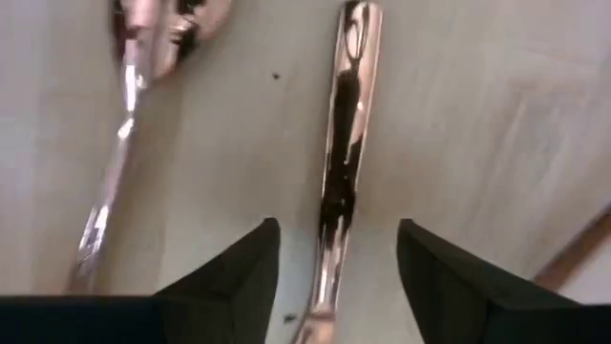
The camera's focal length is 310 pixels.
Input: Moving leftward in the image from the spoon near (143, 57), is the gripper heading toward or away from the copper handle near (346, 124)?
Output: Away from.
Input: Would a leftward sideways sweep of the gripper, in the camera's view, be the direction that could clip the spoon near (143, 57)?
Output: Yes.
